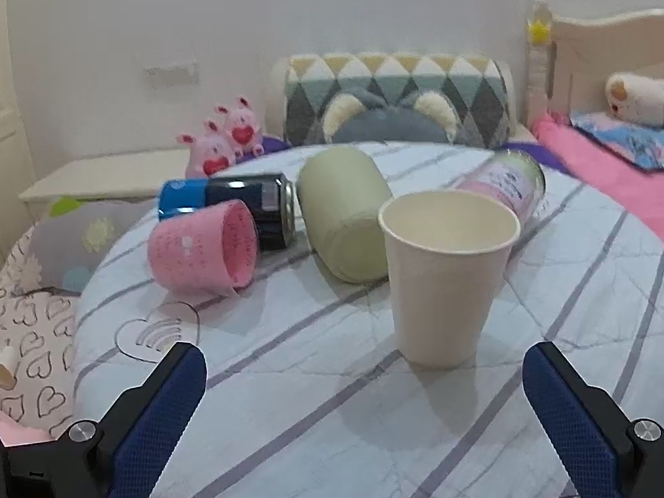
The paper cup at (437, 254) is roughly six centimetres across.
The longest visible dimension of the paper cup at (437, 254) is ten centimetres.
